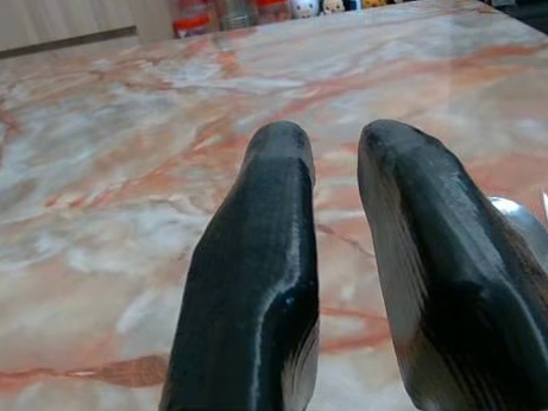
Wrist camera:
Operator: Depth to the spot at pixel 385,155, please. A rough figure will do. Write numbers in words.
Robot: Eight centimetres.
Operator: Depth check: is the spot at pixel 29,340 in front of the spot at pixel 88,242 from the camera's point of view? Answer yes or no.
Robot: Yes.
Operator: the depth at the spot at pixel 143,193? A rough figure will do. Write numbers in words.
Robot: Thirty-four centimetres.
Operator: Tell me the distance between the camera and the spot at pixel 163,367. A rough figure will do. Write numbers in words.
Robot: Twenty centimetres.
Operator: Does the spot at pixel 164,261 appear deeper in the image than the spot at pixel 309,56? Answer yes or no.
Robot: No.
